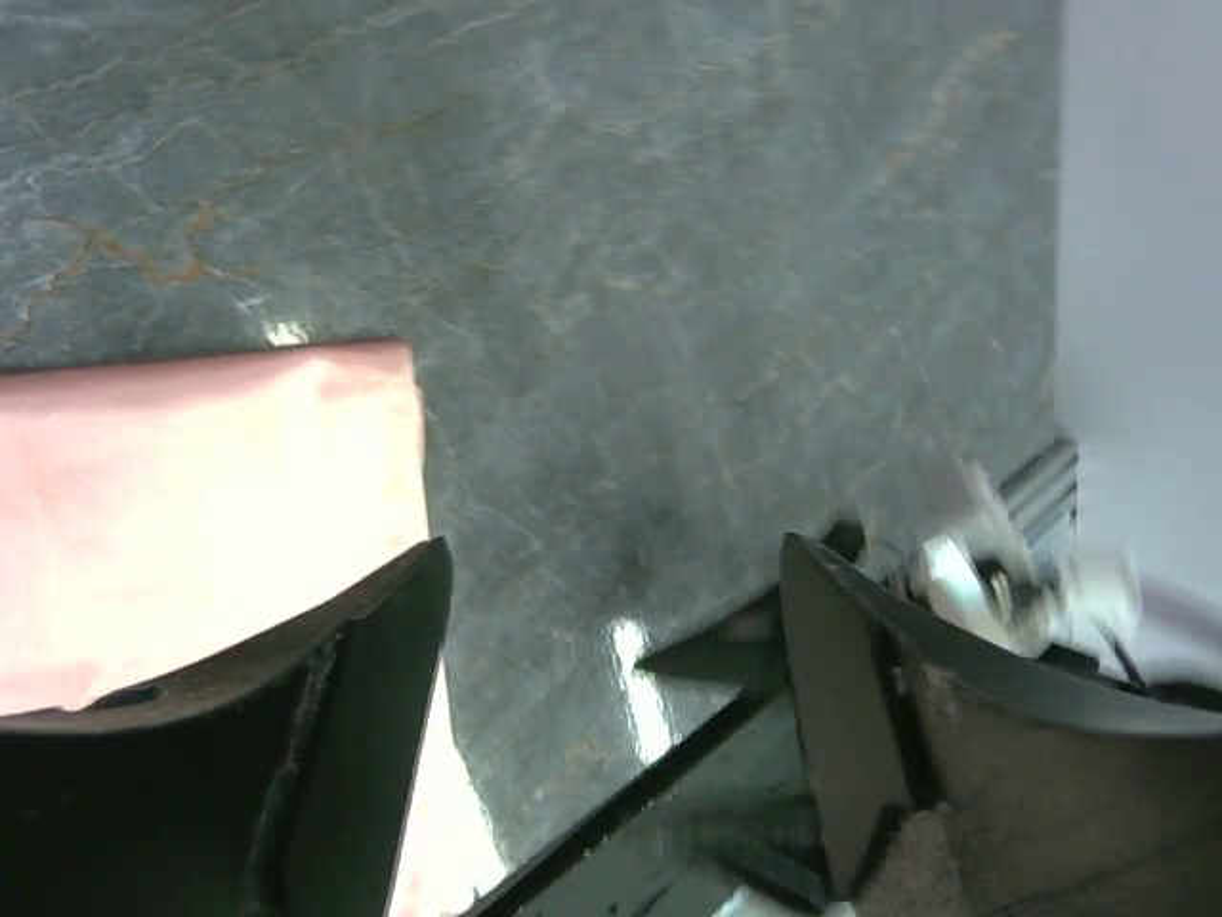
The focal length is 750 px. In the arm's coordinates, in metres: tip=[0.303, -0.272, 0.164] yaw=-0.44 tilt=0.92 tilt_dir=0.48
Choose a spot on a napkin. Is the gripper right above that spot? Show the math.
Napkin: at (191, 497)
Where the gripper would land: (345, 448)
Gap right in the picture ≈ -0.051 m
Gap up in the picture ≈ -0.011 m
Picture right, in the arm's axes = (cos(yaw), sin(yaw)) = (cos(-0.44), sin(-0.44)) = (0.905, -0.426)
Picture up, in the arm's axes = (-sin(yaw), cos(yaw)) = (0.426, 0.905)
Move = gap right · picture right + gap up · picture up = -0.051 · (0.905, -0.426) + (-0.011) · (0.426, 0.905) = (-0.051, 0.012) m
Target = tip + move = (0.303, -0.272) + (-0.051, 0.012) = (0.252, -0.260) m
Length of the move = √((-0.051)² + 0.012²) = 0.052 m
Lined up (within 0.02 m)? 0.052 ≥ 0.02, so no
